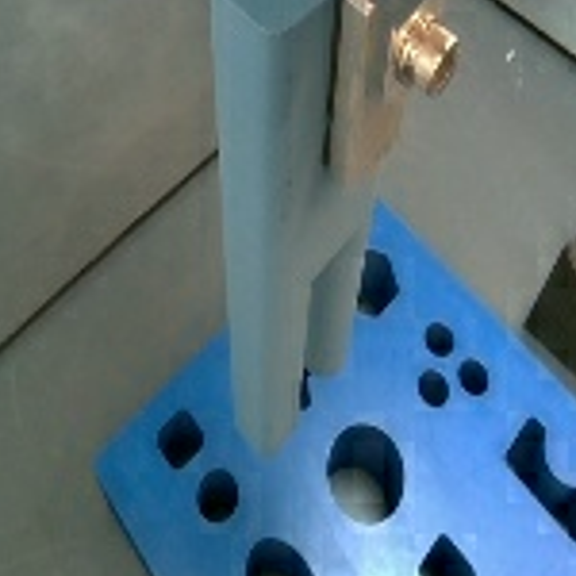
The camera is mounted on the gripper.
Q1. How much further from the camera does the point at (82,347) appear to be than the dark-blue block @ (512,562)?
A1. By about 0.097 meters.

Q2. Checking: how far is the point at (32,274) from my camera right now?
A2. 0.418 meters.

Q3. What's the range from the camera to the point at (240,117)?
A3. The depth is 0.130 meters.

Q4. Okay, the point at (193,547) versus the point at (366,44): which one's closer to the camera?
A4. The point at (366,44), it seems.

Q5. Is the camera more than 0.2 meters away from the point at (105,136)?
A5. yes

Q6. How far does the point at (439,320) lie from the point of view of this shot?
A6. Roughly 0.383 meters.

